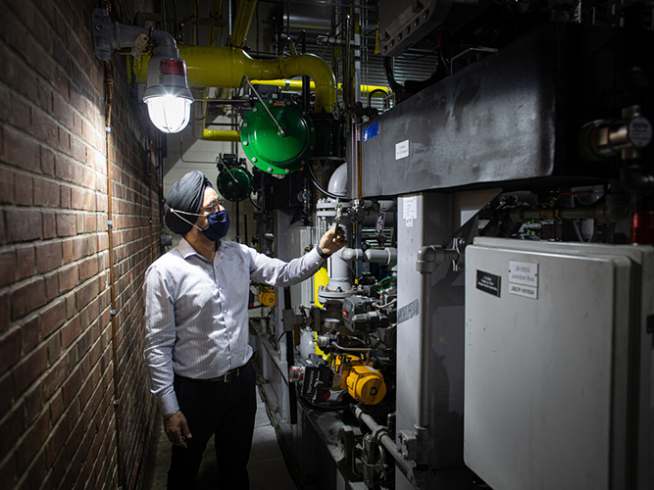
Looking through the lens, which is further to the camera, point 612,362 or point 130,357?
point 130,357

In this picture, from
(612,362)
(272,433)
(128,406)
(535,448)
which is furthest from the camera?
(272,433)

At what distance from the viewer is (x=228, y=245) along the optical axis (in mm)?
2350

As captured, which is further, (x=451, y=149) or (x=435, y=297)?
(x=435, y=297)

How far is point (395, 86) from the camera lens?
175 cm

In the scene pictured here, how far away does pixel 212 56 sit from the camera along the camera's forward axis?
118 inches

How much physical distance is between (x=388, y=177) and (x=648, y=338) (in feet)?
3.62

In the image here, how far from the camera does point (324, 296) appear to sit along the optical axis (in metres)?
2.53

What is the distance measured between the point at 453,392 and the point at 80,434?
134cm

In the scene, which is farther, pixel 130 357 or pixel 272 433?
pixel 272 433

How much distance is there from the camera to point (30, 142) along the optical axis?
105 centimetres

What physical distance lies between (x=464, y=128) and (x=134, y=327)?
251cm

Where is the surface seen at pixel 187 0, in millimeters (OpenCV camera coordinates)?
(-1603, -2821, 4854)

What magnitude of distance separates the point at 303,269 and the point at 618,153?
1716 millimetres

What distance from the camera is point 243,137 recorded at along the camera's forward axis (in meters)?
3.08

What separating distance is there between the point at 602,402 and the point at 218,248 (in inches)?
72.6

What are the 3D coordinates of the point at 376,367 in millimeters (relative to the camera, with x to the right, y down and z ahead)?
(286, 711, 2426)

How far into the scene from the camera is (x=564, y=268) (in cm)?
92

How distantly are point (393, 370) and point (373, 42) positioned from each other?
4.03 metres

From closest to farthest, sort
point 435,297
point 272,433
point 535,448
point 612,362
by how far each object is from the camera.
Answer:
point 612,362 < point 535,448 < point 435,297 < point 272,433

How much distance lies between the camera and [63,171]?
1307 mm

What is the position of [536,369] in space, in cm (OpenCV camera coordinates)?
(52, 31, 102)

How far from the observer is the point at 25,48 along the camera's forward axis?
1.03 meters
